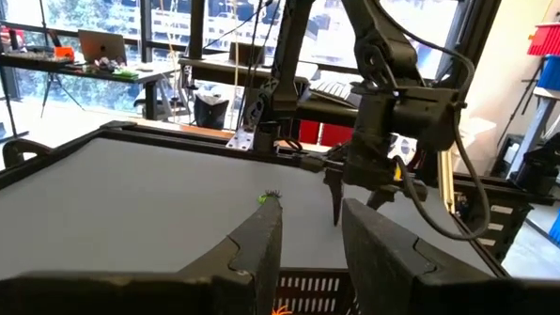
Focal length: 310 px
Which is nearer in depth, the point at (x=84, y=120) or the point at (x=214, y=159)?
the point at (x=214, y=159)
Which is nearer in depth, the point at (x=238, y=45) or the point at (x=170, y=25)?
the point at (x=238, y=45)
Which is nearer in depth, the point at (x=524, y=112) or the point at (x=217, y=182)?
the point at (x=217, y=182)
